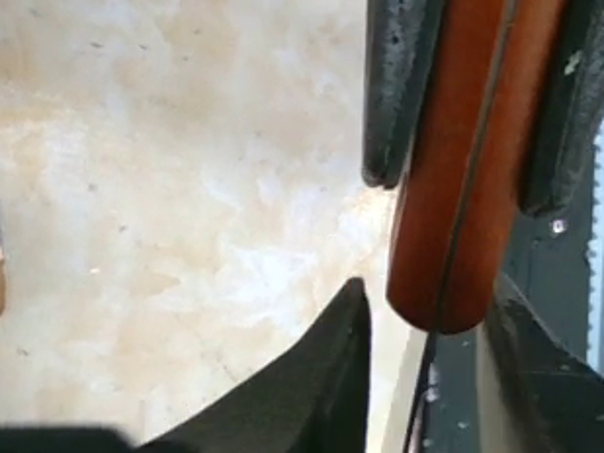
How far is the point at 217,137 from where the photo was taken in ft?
1.153

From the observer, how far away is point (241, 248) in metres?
0.354

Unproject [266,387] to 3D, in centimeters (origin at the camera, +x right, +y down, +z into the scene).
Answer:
(-0.4, 1.8, 9.7)

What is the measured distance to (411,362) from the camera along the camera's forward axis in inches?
15.78

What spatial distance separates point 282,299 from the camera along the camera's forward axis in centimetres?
36.4

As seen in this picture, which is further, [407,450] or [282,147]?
[407,450]

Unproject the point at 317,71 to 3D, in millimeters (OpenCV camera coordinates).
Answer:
(8, -70, 383)

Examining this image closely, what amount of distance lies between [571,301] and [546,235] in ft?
0.140

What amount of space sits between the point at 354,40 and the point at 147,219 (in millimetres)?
135

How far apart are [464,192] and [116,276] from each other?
0.241m

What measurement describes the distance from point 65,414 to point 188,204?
0.291 feet

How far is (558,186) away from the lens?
0.327 ft

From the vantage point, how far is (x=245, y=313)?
353mm

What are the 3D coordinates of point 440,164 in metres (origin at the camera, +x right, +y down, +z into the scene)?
(0.017, -0.007, 0.100)

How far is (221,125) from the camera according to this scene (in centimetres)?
35.3

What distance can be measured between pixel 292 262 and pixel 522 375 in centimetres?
27.3

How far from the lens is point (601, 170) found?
19.32 inches

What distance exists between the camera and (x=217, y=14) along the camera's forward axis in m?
0.356

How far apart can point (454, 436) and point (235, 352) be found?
128 millimetres
